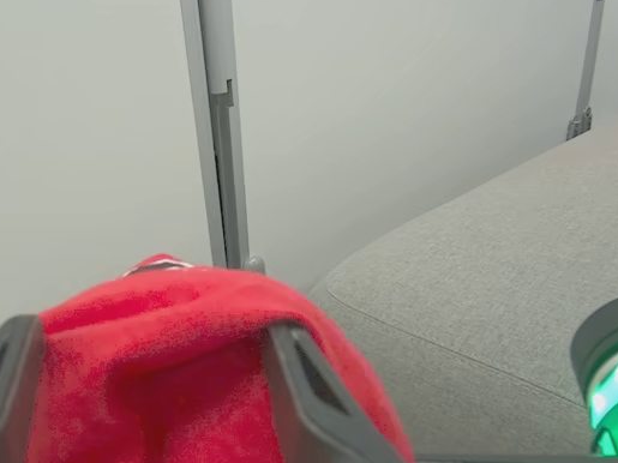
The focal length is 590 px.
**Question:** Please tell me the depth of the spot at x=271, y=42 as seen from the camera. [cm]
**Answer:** Approximately 81.8 cm.

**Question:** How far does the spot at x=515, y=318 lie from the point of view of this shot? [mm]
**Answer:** Approximately 514 mm.

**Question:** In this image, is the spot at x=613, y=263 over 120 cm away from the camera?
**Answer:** Nope.

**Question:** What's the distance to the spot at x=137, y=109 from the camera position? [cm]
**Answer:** Approximately 68.0 cm.

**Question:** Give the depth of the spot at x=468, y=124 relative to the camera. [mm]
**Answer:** Approximately 1262 mm.

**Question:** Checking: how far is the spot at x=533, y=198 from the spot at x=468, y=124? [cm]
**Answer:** Approximately 57.2 cm.

